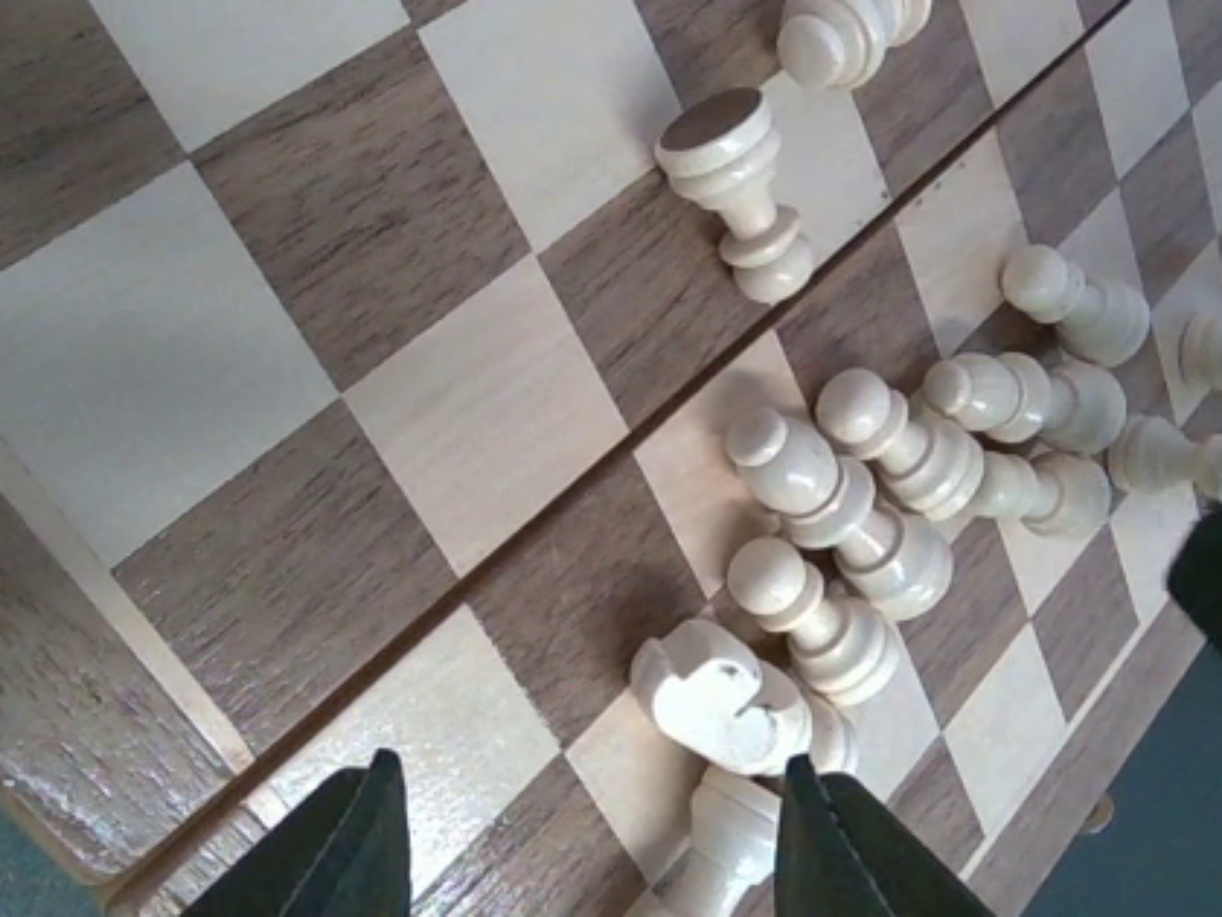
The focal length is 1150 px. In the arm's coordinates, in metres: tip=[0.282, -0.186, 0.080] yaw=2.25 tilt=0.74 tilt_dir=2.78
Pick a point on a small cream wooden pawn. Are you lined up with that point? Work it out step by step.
Small cream wooden pawn: pixel (717, 152)
Going straight down, the gripper lands at: (348, 684)
Gap right in the image ≈ 0.042 m
Gap up in the image ≈ 0.062 m
Image right, in the arm's axes = (cos(yaw), sin(yaw)) = (cos(2.25), sin(2.25)) = (-0.628, 0.778)
Image up, in the arm's axes = (-sin(yaw), cos(yaw)) = (-0.778, -0.628)
Move = gap right × image right + gap up × image up = 0.042 × (-0.628, 0.778) + 0.062 × (-0.778, -0.628) = (-0.075, -0.006) m
Goal = tip + move = (0.282, -0.186) + (-0.075, -0.006) = (0.207, -0.192) m
Distance to move = √((-0.075)² + (-0.006)²) = 0.075 m
Lined up (within 0.02 m)? 0.075 ≥ 0.02, so no
